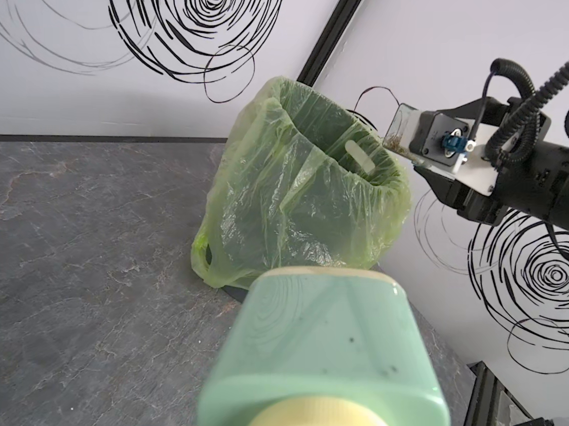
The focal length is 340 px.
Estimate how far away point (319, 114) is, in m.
0.488
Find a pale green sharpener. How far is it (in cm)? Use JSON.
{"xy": [351, 333], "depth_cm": 8.6}
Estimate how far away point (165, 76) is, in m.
0.578
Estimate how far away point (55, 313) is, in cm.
34.4
